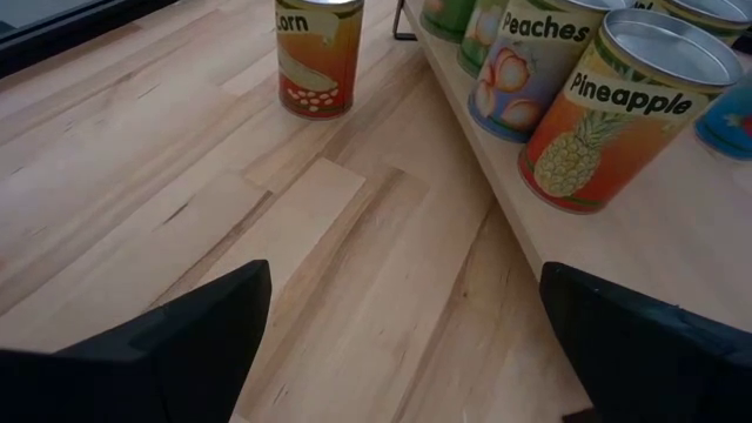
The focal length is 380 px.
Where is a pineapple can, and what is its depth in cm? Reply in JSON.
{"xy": [656, 68], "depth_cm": 17.2}
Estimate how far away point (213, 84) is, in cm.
33.8
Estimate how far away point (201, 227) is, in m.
0.253
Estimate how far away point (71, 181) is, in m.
0.256
